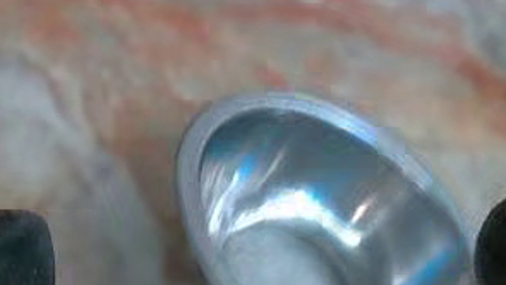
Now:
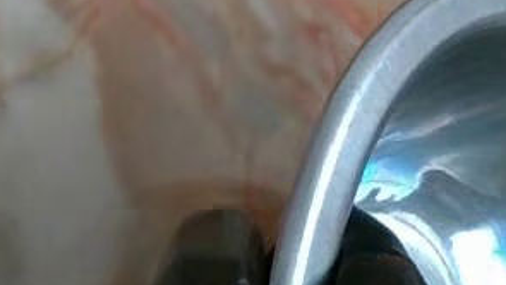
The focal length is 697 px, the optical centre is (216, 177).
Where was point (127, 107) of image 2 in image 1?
[151, 173]
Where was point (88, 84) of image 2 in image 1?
[129, 166]
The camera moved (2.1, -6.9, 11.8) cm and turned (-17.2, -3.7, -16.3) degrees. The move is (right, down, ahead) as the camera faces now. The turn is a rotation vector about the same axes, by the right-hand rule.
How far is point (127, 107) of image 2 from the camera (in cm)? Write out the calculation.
Same point in image 1: (151, 173)
Lens distortion: small
With the camera's turn undone = (151, 173) rotated by (17.2, 3.7, 16.3) degrees = (228, -53)
Shift in y = -53 - 107 = -160 px
Pixels from centre = -53 - 177 = -230 px
Depth = (focal length × move down - pixels from centre × move ahead) / shift = (697 × (-6.9) - (-230) × 11.8) / (-160) = (-4809.3 - (-2714)) / (-160) = -2095.3 / (-160) = 13.1 cm
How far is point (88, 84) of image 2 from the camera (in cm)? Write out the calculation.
Same point in image 1: (129, 166)
Lens distortion: small
With the camera's turn undone = (129, 166) rotated by (17.2, 3.7, 16.3) degrees = (208, -67)
Shift in y = -67 - 84 = -151 px
Pixels from centre = -67 - 177 = -244 px
Depth = (focal length × move down - pixels from centre × move ahead) / shift = (697 × (-6.9) - (-244) × 11.8) / (-151) = (-4809.3 - (-2879.2)) / (-151) = -1930.1 / (-151) = 12.8 cm
